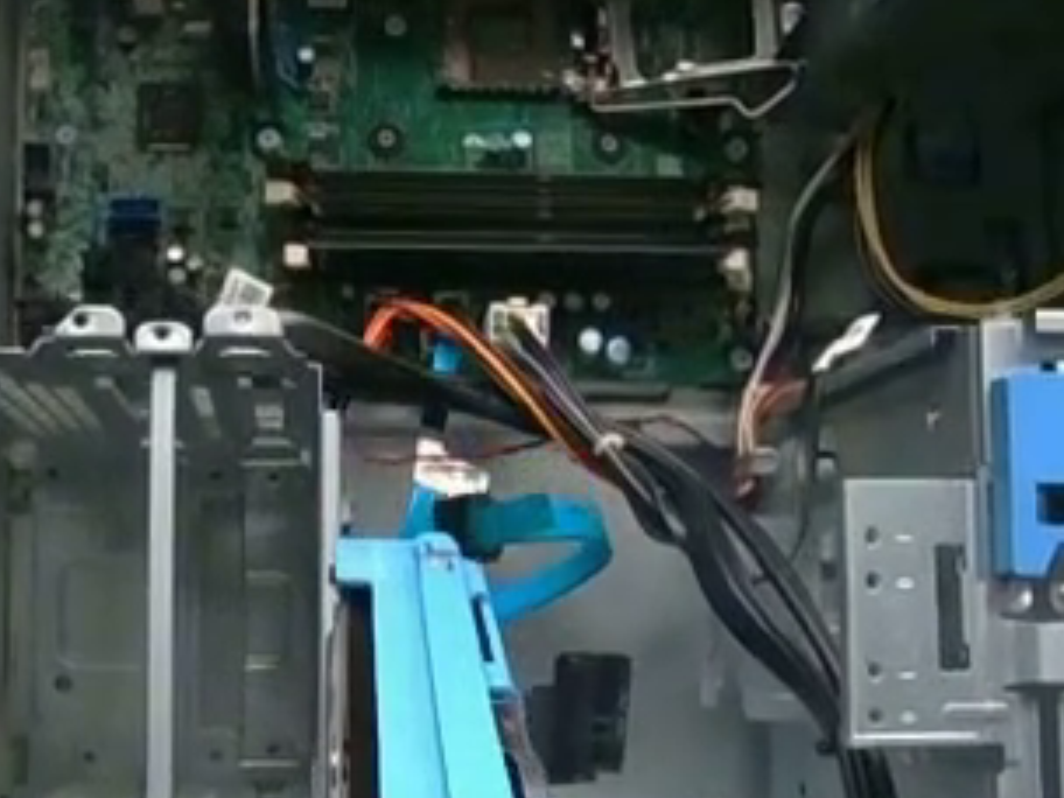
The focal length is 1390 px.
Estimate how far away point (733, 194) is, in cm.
44.7
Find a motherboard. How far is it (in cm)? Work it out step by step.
Location: (407, 12)
Edge pixels: (26, 36), (778, 36)
Span in the image = 778 − 26 = 752 px
Physical span ≈ 24.5 cm
Depth = focal length × physical span / span in the image = 1390 × 24.5 / 752 = 45.3 cm
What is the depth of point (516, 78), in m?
0.462
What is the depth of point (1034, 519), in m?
0.305
